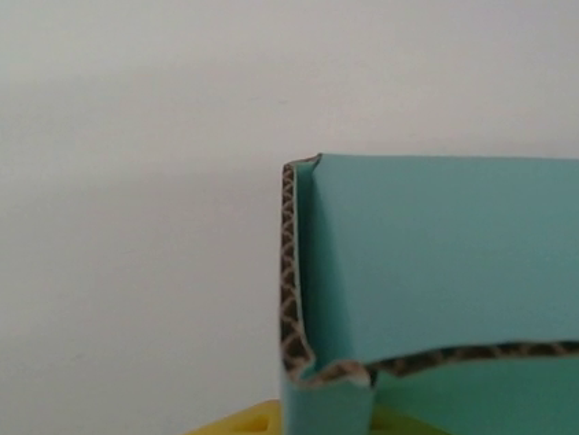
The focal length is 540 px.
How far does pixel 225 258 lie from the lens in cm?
15.9

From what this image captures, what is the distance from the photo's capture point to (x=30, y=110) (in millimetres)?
174

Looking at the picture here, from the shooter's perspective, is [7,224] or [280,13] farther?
[280,13]

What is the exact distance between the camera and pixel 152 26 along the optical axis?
0.212m

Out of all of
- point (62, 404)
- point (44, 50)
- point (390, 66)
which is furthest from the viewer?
point (390, 66)

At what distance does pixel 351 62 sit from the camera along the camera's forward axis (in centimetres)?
22.7

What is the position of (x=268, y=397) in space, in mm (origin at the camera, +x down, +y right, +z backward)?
(46, -5, -138)

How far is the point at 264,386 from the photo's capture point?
13.9cm

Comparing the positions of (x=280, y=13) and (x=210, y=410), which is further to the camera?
(x=280, y=13)

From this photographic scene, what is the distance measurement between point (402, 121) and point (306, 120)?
40 millimetres

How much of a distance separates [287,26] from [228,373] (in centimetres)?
15.3

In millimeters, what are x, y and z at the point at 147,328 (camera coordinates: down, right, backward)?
(29, -37, -141)

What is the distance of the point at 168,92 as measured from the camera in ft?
0.633

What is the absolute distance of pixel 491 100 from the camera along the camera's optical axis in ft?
0.766

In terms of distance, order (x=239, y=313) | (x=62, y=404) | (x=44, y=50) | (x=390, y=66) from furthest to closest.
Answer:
(x=390, y=66), (x=44, y=50), (x=239, y=313), (x=62, y=404)

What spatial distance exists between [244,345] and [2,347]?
60 mm

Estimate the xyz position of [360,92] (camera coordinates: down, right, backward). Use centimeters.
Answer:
(-5.0, 2.8, -21.7)

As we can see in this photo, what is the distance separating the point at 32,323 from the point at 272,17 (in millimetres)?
159

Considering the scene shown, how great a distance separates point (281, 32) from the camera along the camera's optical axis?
0.748 feet

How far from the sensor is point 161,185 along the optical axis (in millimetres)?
169

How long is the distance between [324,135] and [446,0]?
0.129 metres

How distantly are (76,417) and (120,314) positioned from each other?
0.091 feet

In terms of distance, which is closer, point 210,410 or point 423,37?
point 210,410
